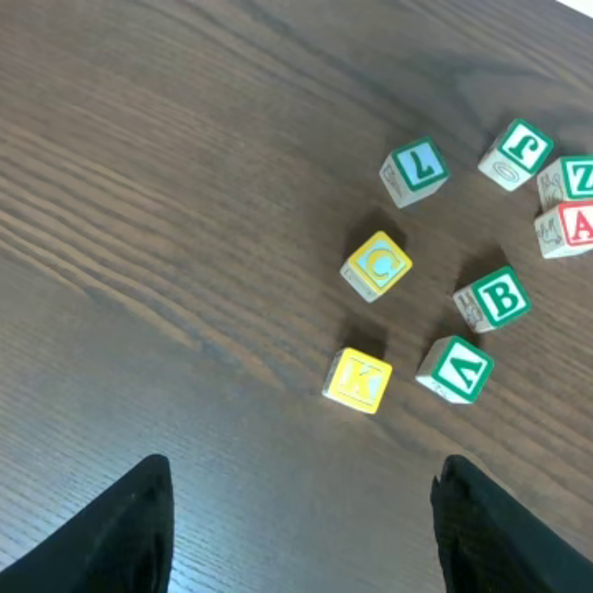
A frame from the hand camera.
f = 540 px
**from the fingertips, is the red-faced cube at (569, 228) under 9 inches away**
no

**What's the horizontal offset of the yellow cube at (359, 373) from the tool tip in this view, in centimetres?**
right 3.4 centimetres

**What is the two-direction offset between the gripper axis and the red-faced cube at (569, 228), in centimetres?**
right 17.0 centimetres, down 3.8 centimetres

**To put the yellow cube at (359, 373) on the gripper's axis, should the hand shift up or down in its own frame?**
down

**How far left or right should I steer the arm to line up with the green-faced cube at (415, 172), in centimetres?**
right 7.2 centimetres

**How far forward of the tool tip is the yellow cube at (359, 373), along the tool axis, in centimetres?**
18.8 centimetres

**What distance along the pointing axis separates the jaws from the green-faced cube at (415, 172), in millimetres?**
264 millimetres

